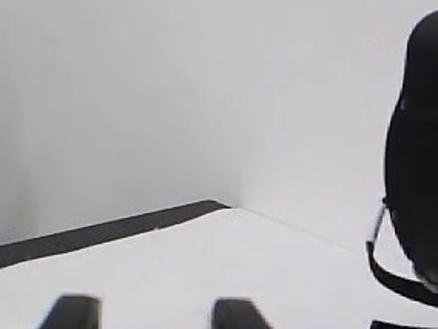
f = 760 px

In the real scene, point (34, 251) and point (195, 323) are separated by 0.185 m, point to point.
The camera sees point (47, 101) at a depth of 1.159 m.
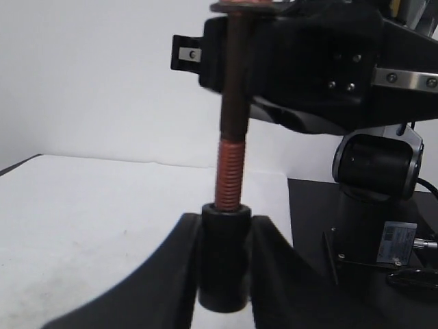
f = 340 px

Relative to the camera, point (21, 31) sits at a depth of 0.752 m.
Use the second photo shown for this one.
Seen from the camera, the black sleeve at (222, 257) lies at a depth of 0.106 m.
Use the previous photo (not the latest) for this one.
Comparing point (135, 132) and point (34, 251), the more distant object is point (135, 132).
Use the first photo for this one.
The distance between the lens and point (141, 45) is 1.025 m.
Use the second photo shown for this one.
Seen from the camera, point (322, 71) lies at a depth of 0.130 m.
